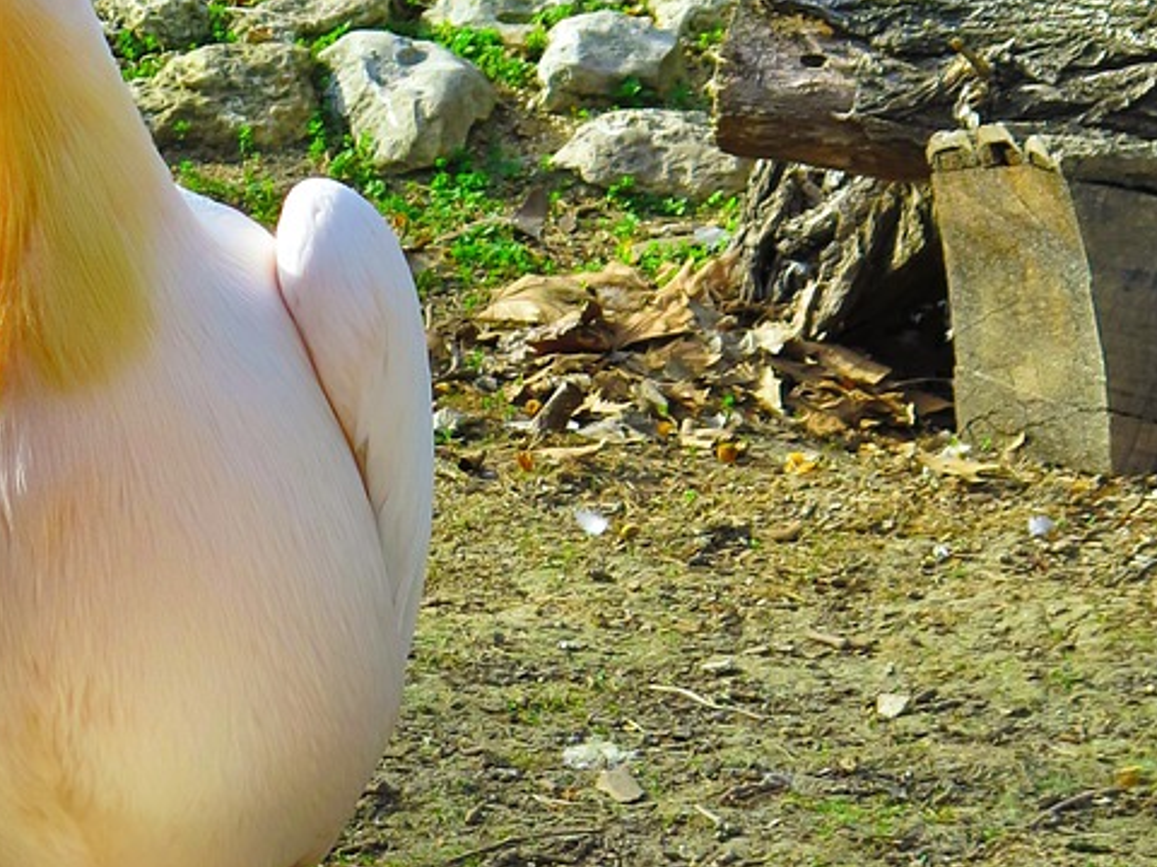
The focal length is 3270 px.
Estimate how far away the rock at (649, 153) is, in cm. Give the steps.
Edges: (556, 151), (748, 173)
Actual size ≈ 29.7 cm
Apparent size = √((748 - 556)² + (173 - 151)²) = 193 px
Depth = focal length · actual size / apparent size = 3270 · 29.7 / 193 = 503.2 cm
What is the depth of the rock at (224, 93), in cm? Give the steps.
Edges: (143, 117), (314, 82)
Actual size ≈ 27.5 cm
Apparent size = √((314 - 143)² + (117 - 82)²) = 175 px
Depth = focal length · actual size / apparent size = 3270 · 27.5 / 175 = 513.9 cm
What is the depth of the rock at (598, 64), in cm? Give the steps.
Edges: (536, 66), (677, 43)
Actual size ≈ 22.9 cm
Apparent size = √((677 - 536)² + (66 - 43)²) = 143 px
Depth = focal length · actual size / apparent size = 3270 · 22.9 / 143 = 523.7 cm
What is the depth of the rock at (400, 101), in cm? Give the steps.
Edges: (331, 99), (499, 99)
Actual size ≈ 26.1 cm
Apparent size = 499 - 331 = 168 px
Depth = focal length · actual size / apparent size = 3270 · 26.1 / 168 = 508.0 cm
